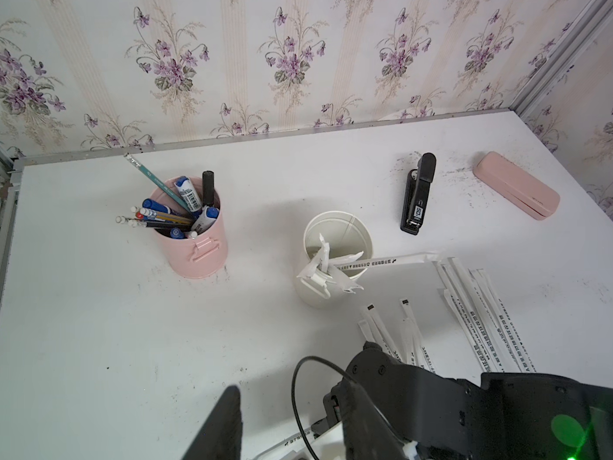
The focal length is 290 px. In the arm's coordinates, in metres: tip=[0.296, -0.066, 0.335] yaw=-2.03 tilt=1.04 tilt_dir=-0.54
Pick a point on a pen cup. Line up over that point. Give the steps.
Pen cup: at (197, 255)
Going straight down, the gripper lands at: (262, 426)
Gap right in the image ~ -0.098 m
Gap up in the image ~ 0.176 m
Image right, in the arm's axes = (cos(yaw), sin(yaw)) = (cos(-2.03), sin(-2.03)) = (-0.443, -0.896)
Image up, in the arm's axes = (-sin(yaw), cos(yaw)) = (0.896, -0.443)
Move = gap right * image right + gap up * image up = -0.098 * (-0.443, -0.896) + 0.176 * (0.896, -0.443) = (0.201, 0.010) m
New position = tip + move = (0.296, -0.066) + (0.201, 0.010) = (0.497, -0.056) m
Distance to move = sqrt(0.201**2 + 0.010**2) = 0.201 m
Lined up before the move (within 0.02 m)? 0.201 >= 0.02, so no
